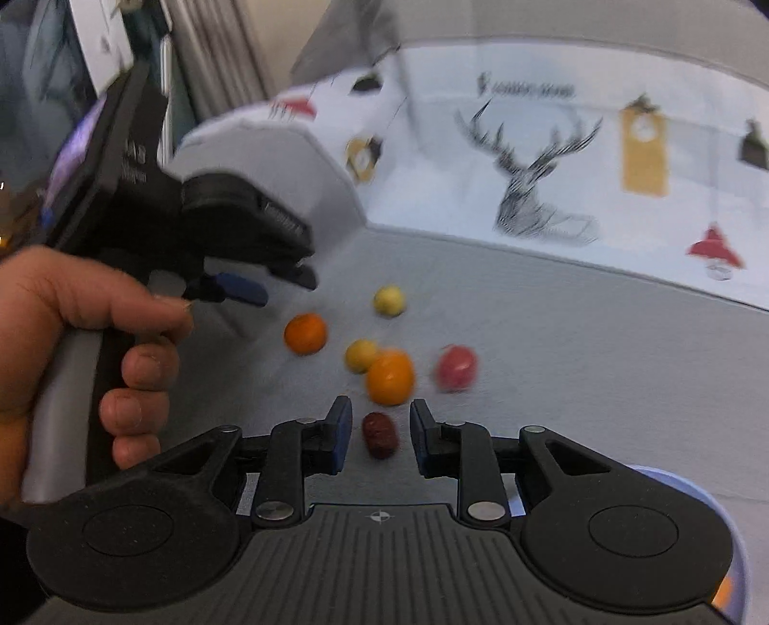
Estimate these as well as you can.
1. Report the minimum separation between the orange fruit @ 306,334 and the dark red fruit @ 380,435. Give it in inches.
~3.5 inches
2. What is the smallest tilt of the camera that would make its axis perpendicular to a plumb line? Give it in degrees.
~44°
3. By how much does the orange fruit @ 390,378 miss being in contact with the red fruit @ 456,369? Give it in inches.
~0.7 inches
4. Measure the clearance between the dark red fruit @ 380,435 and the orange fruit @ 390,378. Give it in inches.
~0.4 inches
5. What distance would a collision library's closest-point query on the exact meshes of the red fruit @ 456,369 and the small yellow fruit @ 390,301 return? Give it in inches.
~2.7 inches
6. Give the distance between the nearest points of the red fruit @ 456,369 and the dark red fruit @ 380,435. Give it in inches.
~1.6 inches
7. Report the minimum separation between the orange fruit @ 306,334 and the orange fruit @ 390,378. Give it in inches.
~2.6 inches
